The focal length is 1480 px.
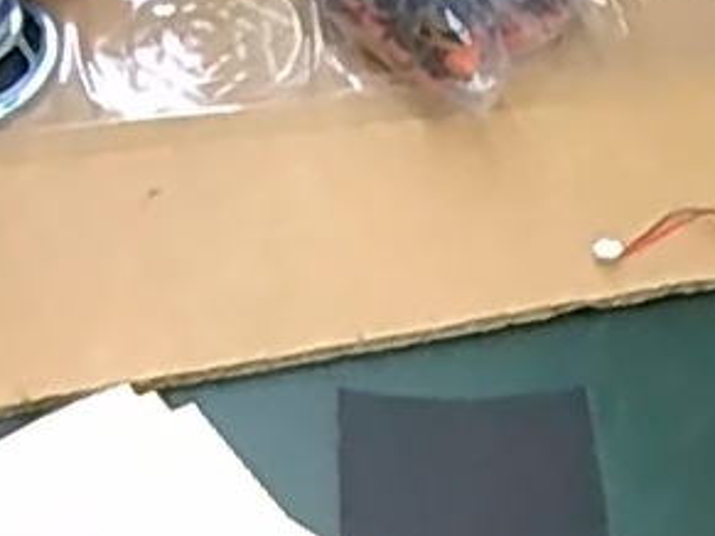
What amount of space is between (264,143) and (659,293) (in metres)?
0.134

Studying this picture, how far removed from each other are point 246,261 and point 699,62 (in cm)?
17.5

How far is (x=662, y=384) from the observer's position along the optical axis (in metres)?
0.439

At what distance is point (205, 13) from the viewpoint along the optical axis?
0.536 metres

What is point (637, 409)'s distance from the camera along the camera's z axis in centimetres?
43.4

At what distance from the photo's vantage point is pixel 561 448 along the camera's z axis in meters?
0.425

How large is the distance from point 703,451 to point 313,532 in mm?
113

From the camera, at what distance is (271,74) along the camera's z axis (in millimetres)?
509

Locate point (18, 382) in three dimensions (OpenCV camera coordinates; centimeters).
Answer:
(-9.8, 3.3, 42.8)

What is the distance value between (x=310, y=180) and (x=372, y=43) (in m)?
0.056

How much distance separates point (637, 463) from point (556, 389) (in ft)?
0.103

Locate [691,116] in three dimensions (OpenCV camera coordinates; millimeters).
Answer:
(111, -50, 493)

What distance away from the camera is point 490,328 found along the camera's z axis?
0.447 meters

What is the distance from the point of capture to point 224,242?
46.0cm

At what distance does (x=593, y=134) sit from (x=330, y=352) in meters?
0.119

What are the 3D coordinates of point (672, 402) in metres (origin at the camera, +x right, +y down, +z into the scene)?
(0.091, 0.039, 0.435)

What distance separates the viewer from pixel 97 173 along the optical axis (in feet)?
1.562

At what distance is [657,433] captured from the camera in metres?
0.429
